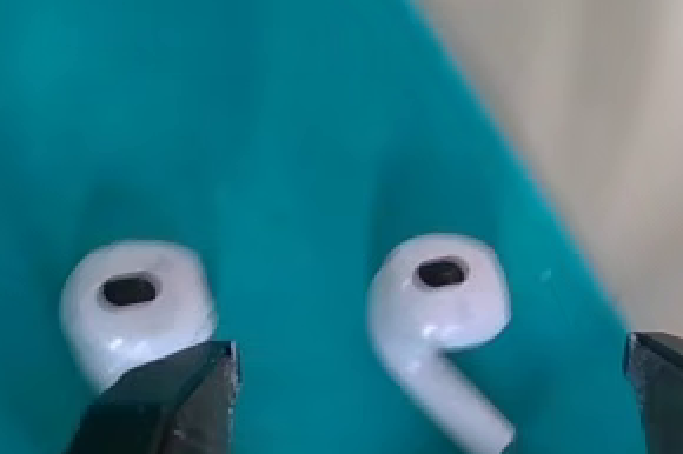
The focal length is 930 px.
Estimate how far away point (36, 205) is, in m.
0.14
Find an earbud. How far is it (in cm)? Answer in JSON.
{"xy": [439, 302], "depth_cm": 13.0}
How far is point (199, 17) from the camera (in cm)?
13.8
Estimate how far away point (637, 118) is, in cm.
15.4
